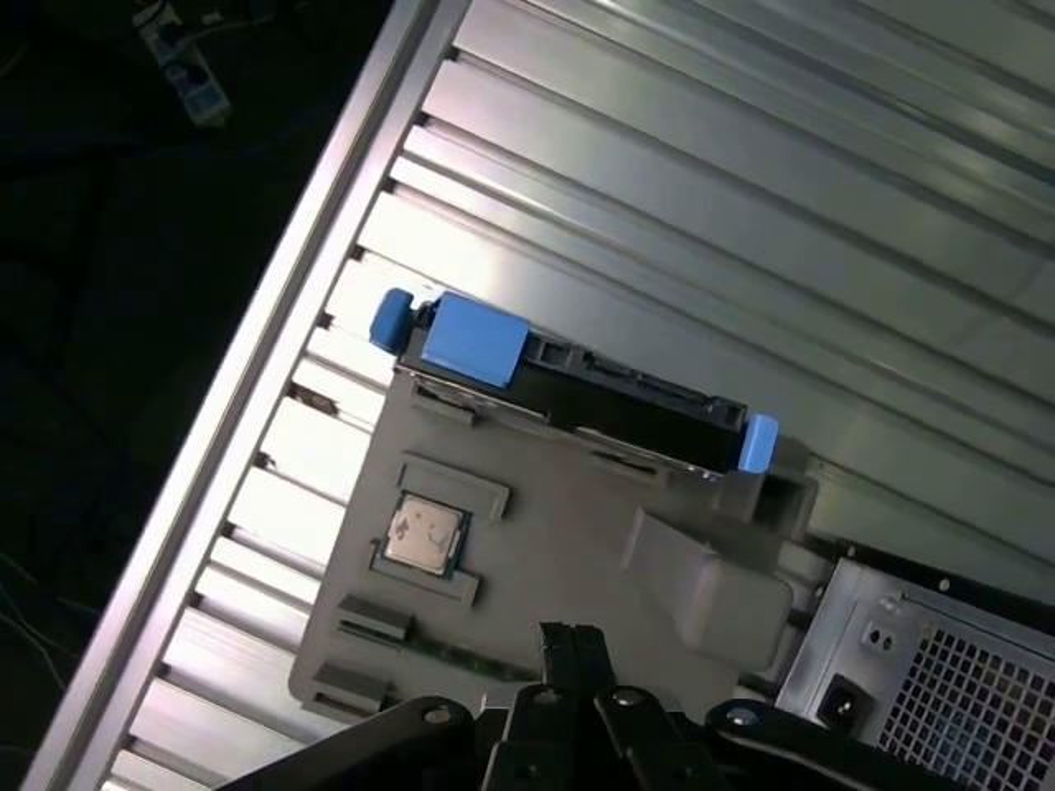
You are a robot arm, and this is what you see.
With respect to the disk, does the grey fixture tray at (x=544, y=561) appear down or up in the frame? down
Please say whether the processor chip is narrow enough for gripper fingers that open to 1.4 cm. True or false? false
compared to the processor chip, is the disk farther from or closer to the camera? closer
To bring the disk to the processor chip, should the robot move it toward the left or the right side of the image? left
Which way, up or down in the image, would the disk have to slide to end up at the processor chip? down
